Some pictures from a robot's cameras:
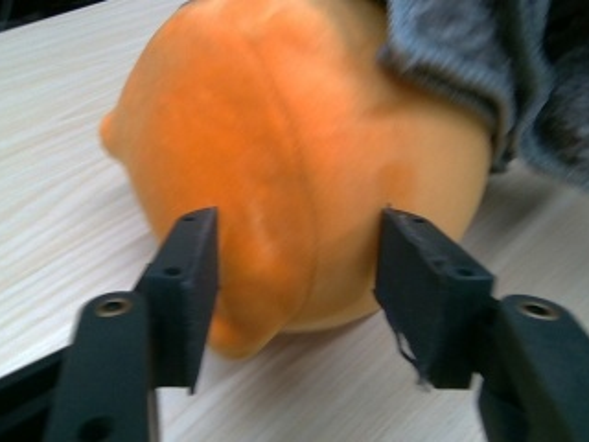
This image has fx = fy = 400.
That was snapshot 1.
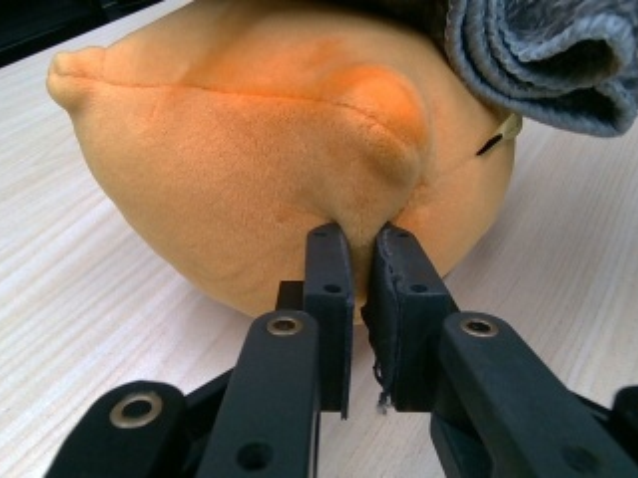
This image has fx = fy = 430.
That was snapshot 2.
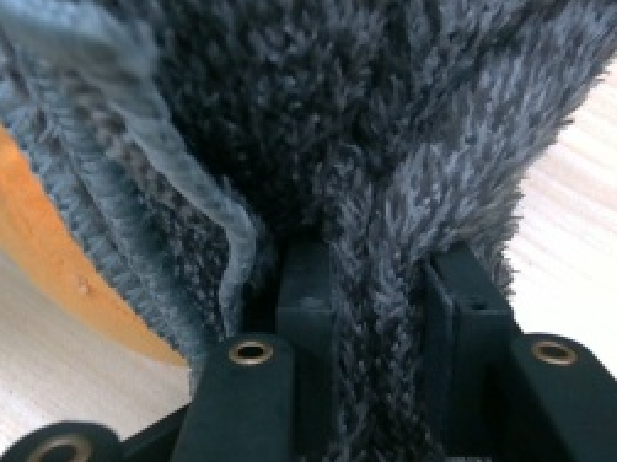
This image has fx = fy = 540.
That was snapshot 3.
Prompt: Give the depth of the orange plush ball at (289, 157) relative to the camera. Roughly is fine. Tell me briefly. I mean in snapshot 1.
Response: It's 11 cm away.

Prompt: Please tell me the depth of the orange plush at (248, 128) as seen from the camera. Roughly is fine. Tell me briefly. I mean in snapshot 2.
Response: Depth: 9 cm.

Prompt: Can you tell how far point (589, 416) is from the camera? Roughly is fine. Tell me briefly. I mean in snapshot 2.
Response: Point (589, 416) sits about 5 cm away.

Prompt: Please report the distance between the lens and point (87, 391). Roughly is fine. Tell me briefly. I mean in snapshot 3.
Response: Around 16 cm.

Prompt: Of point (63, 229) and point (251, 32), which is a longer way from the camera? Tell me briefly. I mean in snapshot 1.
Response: Point (63, 229) lies farther out.

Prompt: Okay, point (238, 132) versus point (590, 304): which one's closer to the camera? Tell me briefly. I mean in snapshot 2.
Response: Point (238, 132) is closer.

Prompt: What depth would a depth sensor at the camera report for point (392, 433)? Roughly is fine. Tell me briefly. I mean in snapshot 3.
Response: Its depth is about 9 cm.

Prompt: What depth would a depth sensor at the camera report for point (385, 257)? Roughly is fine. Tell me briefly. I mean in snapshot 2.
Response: Roughly 9 cm.

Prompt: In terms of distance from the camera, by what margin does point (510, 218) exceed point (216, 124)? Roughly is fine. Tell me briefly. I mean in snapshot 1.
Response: Just about 9 cm.

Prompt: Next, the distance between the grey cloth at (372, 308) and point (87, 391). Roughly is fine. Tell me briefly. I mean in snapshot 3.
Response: Best guess: 12 cm.

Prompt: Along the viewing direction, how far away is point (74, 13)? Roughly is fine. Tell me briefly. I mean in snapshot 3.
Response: 6 cm from the camera.

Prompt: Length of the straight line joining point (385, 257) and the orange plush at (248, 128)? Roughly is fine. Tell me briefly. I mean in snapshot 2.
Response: roughly 4 cm

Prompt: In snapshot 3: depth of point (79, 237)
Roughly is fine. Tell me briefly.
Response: The depth is 9 cm.

